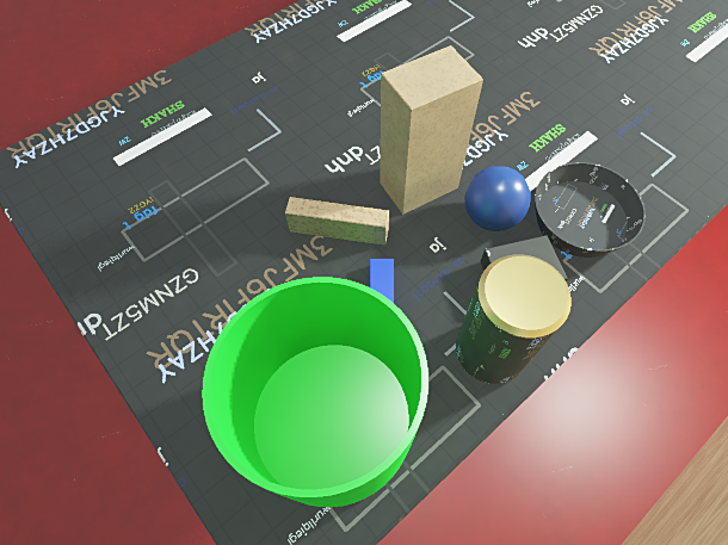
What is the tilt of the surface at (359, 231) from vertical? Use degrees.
0
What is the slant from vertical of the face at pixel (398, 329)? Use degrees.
0
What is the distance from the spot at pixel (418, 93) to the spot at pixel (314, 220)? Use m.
0.157
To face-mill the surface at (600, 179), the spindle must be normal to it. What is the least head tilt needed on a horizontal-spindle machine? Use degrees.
19
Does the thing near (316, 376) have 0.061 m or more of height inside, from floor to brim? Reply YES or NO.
YES
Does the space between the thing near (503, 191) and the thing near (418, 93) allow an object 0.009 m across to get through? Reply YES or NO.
YES
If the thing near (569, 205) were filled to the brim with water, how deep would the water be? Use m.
0.022
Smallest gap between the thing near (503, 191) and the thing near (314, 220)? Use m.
0.077
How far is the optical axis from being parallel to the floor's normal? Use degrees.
29
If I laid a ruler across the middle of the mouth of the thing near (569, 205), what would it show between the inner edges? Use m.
0.107
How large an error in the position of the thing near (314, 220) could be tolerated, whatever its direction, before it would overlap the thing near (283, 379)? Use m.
0.110
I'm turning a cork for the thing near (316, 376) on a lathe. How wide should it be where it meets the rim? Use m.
0.135
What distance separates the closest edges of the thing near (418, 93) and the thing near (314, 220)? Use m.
0.024
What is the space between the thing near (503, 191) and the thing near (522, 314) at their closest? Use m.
0.084
